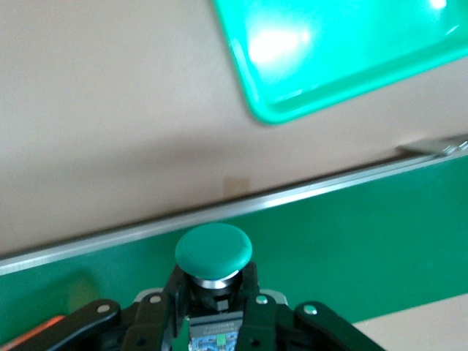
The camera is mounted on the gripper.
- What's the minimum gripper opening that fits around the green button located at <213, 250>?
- roughly 3.8 cm
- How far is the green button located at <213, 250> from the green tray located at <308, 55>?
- roughly 23.1 cm
